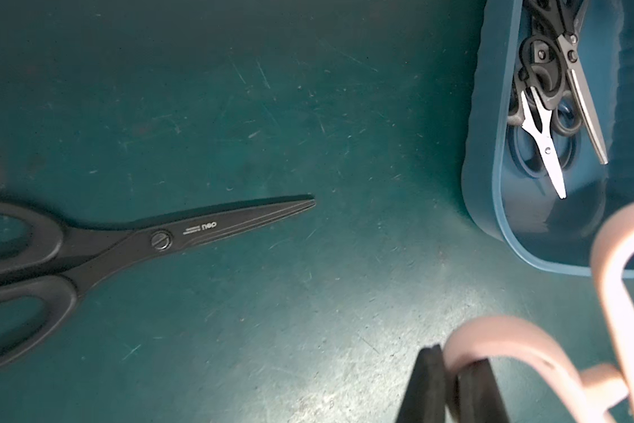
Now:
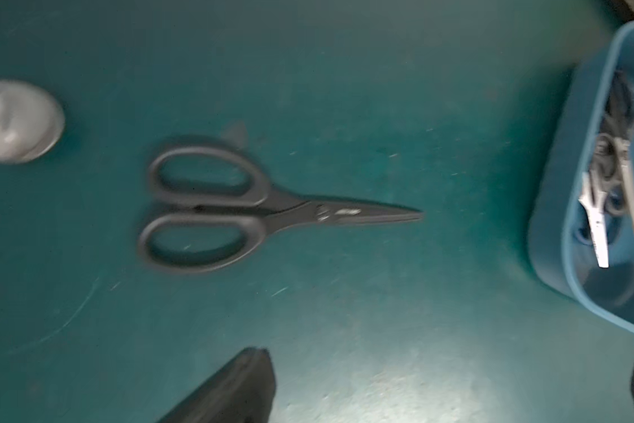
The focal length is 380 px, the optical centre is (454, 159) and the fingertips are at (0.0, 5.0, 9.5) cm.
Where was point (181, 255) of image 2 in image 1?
out of view
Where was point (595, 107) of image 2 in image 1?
[514, 2]
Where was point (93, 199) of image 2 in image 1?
out of view
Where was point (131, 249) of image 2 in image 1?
out of view
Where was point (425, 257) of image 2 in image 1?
[331, 249]
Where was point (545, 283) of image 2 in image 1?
[492, 237]
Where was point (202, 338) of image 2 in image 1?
out of view
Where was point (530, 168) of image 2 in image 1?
[455, 102]
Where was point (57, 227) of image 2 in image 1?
out of view
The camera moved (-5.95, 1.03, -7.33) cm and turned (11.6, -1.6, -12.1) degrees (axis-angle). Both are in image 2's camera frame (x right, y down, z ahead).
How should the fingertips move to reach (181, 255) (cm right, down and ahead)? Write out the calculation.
Same point in image 1: out of view, so can't triangulate
Depth ≈ 22.6 cm
Right of the camera ≈ -16.3 cm
Down from the camera ≈ 5.4 cm
From the fingertips = (right, down, depth) - fingertips = (-16.3, 5.4, 22.6) - (0.0, 5.0, 9.5) = (-16.3, 0.4, 13.1) cm
Would closing now pinch that exact spot? no
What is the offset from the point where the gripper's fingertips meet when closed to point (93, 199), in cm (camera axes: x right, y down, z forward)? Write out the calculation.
Same point in image 1: out of view, so can't triangulate
Depth ≈ 21.1 cm
Right of the camera = (x - centre x) · depth / focal length = (93 - 454) · 21.1 / 380 = -20.0 cm
Down from the camera = (y - centre y) · depth / focal length = (199 - 159) · 21.1 / 380 = 2.2 cm
From the fingertips = (right, down, depth) - fingertips = (-20.0, 2.2, 21.1) - (0.0, 5.0, 9.5) = (-20.0, -2.8, 11.6) cm
Would closing now pinch that exact spot? no
